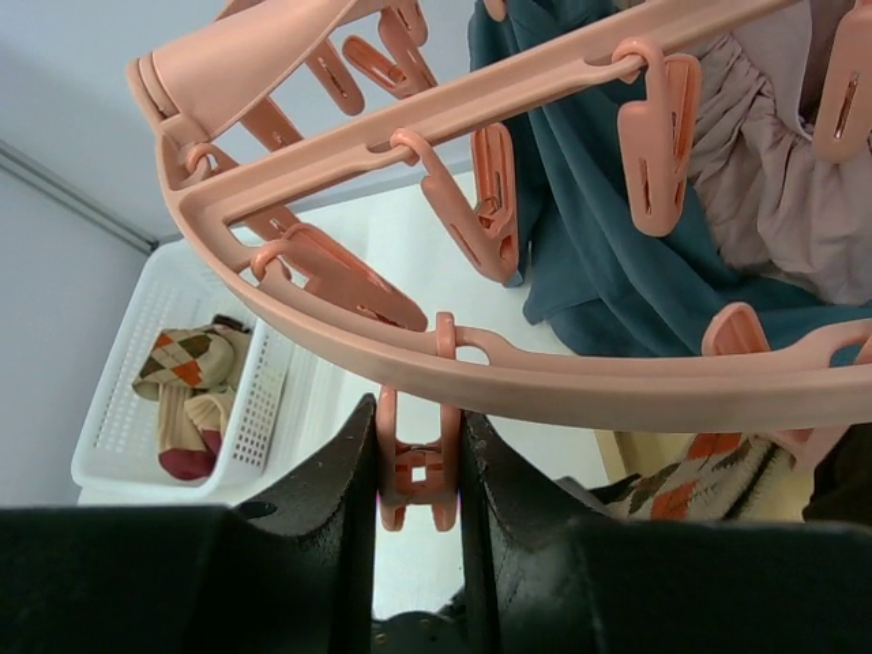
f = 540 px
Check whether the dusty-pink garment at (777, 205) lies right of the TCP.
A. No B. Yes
B.
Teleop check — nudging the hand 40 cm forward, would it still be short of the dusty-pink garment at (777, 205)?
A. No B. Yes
A.
